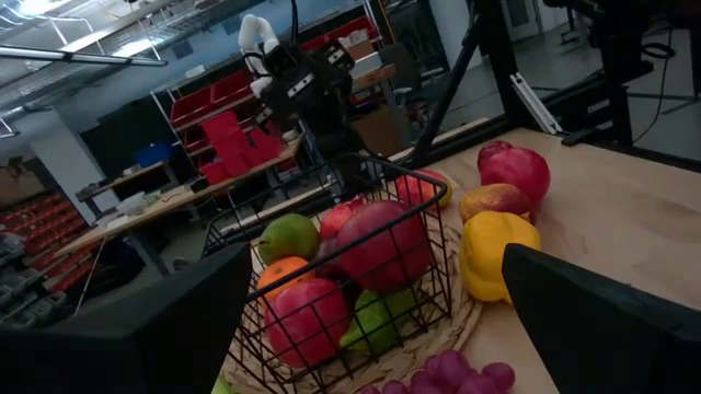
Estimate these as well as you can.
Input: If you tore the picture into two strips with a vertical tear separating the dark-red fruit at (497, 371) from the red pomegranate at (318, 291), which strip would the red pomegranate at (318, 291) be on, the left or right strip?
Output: left
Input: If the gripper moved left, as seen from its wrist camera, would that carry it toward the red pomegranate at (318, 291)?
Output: yes
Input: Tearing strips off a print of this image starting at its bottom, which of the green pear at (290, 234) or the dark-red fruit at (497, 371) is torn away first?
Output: the dark-red fruit
